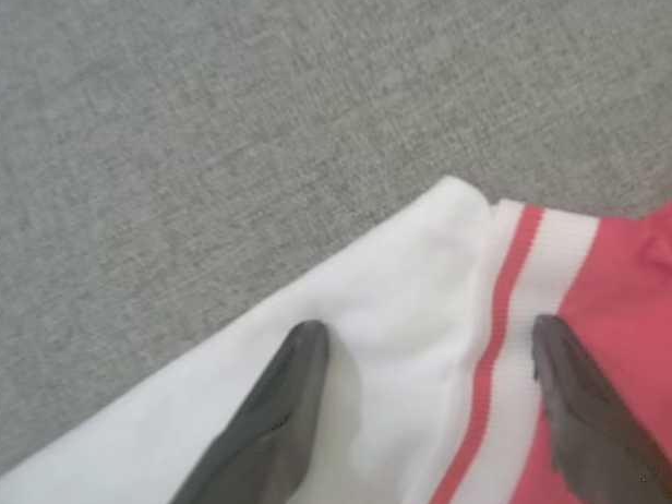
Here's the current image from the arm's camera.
The camera is separated from the point at x=321, y=174 by 10 centimetres.
The distance of the point at x=163, y=193 from the point at x=321, y=174 is about 3 centimetres.
Seen from the camera, the point at x=163, y=193 lies at a depth of 11 centimetres.
The distance between the lens and the point at x=102, y=470 is 11 centimetres.
From the viewpoint of this photo, the point at x=124, y=471 is 11 centimetres away.
The point at x=255, y=127 is at a depth of 11 centimetres.
Straight-line distance, the point at x=124, y=471 to the point at x=82, y=174: 6 centimetres.
